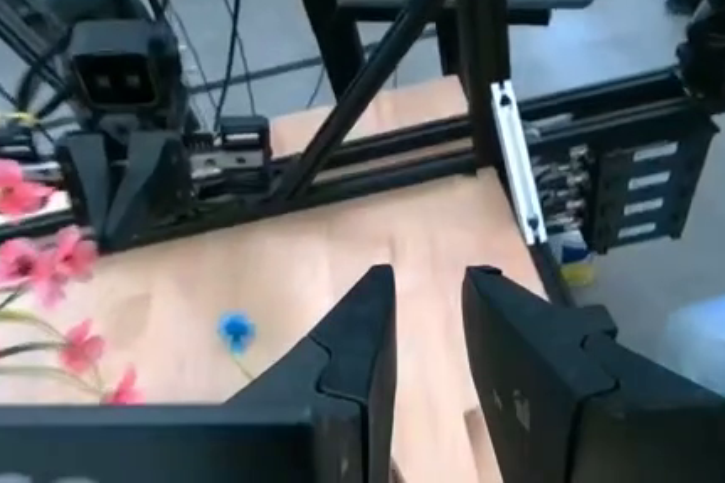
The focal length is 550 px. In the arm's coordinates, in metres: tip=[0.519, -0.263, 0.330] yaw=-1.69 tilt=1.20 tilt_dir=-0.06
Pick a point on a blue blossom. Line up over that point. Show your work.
Blue blossom: at (236, 325)
Going straight down, the gripper lands: below the picture
Error right in the picture ≈ -0.191 m
Error up in the picture ≈ 0.221 m
Picture right, in the arm's axes = (cos(yaw), sin(yaw)) = (cos(-1.69), sin(-1.69)) = (-0.119, -0.993)
Picture up, in the arm's axes = (-sin(yaw), cos(yaw)) = (0.993, -0.119)
Move = error right × picture right + error up × picture up = -0.191 × (-0.119, -0.993) + 0.221 × (0.993, -0.119) = (0.242, 0.163) m
New position = tip + move = (0.519, -0.263) + (0.242, 0.163) = (0.761, -0.100) m
Length of the move = √(0.242² + 0.163²) = 0.292 m
Lined up already (within 0.02 m)? 0.292 ≥ 0.02, so no
